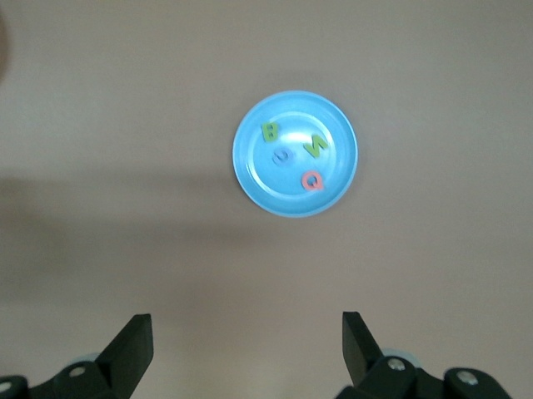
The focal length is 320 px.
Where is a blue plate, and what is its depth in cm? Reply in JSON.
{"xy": [295, 145], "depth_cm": 52.6}
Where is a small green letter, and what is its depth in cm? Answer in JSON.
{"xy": [269, 128], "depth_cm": 52.1}
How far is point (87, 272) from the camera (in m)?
0.584
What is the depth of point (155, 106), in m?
0.532
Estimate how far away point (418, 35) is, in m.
0.494
